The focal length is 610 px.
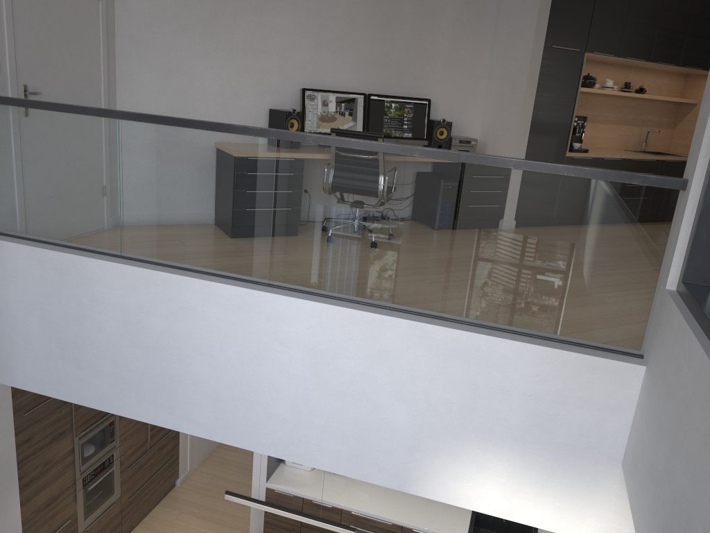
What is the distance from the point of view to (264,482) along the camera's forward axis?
6.11 metres

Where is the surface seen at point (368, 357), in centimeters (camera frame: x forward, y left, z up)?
(341, -7, -50)

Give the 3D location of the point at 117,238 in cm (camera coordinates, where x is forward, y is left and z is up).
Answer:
(382, 148, 17)

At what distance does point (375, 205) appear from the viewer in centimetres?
328

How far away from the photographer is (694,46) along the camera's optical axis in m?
7.25

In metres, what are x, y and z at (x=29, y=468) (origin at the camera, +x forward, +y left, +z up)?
(4.81, 2.55, -1.58)

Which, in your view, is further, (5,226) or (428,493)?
(5,226)

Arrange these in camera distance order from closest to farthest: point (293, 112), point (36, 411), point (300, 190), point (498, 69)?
point (300, 190)
point (36, 411)
point (293, 112)
point (498, 69)

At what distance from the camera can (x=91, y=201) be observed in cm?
381

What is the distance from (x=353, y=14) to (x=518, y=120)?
1995 mm

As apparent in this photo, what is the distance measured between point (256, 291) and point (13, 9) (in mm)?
2476

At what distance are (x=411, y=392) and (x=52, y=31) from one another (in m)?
3.48

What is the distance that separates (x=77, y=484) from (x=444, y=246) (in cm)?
416

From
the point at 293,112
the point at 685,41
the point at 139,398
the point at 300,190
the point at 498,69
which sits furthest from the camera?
the point at 685,41

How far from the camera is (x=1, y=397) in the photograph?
442cm

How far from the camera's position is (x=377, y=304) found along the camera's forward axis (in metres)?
3.42

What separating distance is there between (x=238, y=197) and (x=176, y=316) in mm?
835

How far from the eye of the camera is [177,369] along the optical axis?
3.81 meters

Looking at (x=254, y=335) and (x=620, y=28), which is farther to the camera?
(x=620, y=28)

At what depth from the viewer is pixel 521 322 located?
3207mm

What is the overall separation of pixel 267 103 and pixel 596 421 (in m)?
3.97

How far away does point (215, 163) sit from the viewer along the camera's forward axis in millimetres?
3493

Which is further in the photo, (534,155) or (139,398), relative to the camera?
(534,155)
